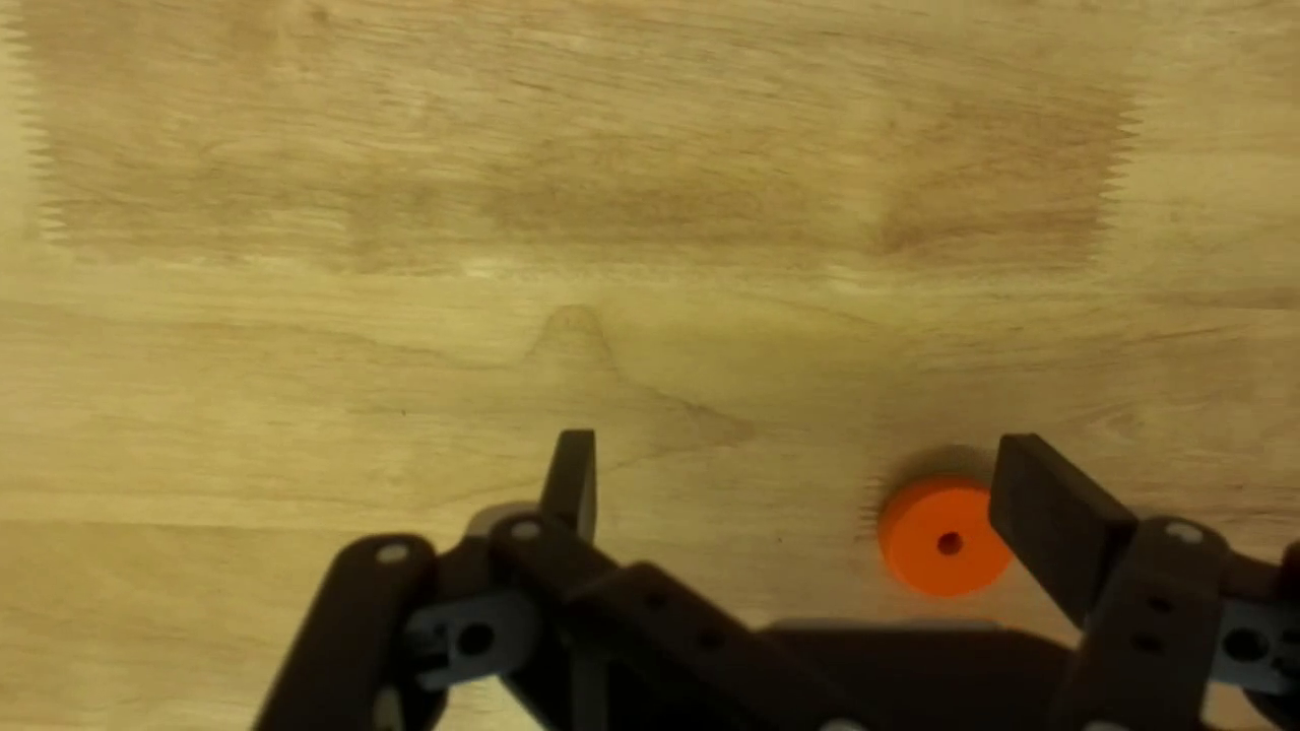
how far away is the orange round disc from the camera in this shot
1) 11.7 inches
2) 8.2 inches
2
